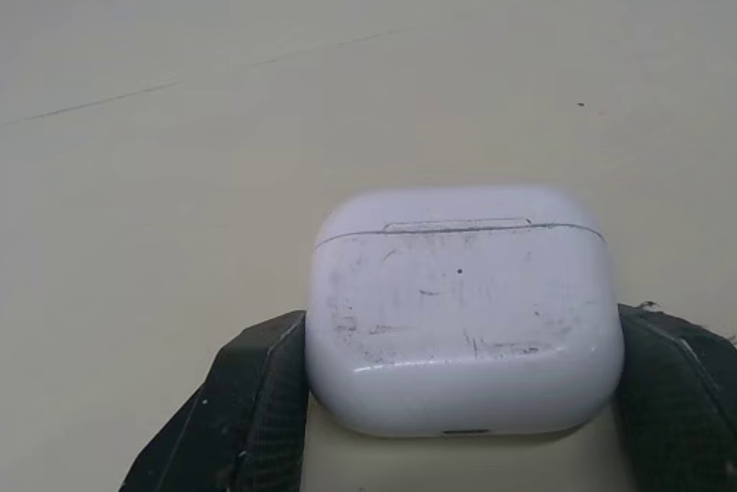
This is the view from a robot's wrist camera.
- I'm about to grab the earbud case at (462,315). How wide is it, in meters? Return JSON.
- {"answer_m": 0.049}
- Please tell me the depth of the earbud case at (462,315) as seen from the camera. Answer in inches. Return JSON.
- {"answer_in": 3.4}
